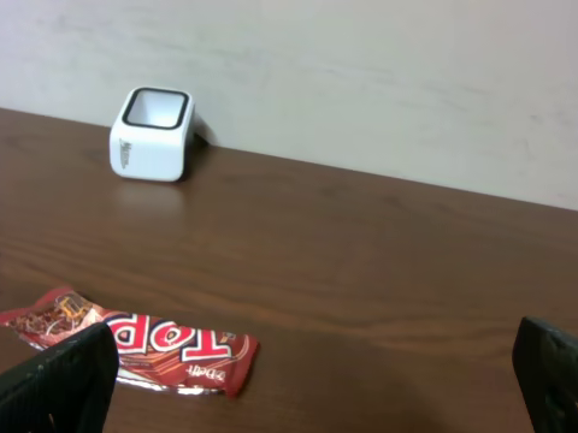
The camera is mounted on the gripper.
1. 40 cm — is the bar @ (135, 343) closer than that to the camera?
Yes
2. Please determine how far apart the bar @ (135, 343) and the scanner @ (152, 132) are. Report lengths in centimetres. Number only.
27.6
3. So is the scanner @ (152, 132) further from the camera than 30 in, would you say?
No
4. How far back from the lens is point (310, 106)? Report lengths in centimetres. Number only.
56.6
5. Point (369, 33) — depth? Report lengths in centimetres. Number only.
50.8
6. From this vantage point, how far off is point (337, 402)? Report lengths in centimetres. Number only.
26.6
